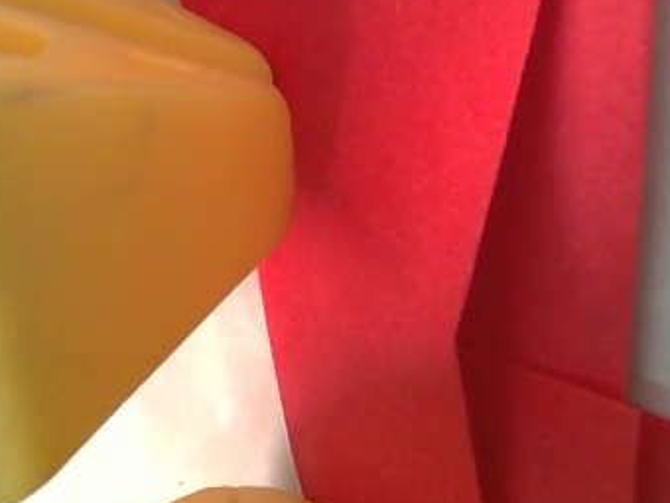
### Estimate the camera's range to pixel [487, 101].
Along the camera's viewing axis, pixel [487, 101] is 68 mm out.

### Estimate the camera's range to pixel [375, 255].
Along the camera's viewing axis, pixel [375, 255] is 78 mm out.

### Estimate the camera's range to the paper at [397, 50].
Along the camera's viewing axis, the paper at [397, 50] is 73 mm out.

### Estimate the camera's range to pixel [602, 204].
Along the camera's viewing axis, pixel [602, 204] is 64 mm out.

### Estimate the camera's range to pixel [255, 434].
Along the camera's viewing axis, pixel [255, 434] is 97 mm out.

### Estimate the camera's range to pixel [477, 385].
Along the camera's viewing axis, pixel [477, 385] is 73 mm out.

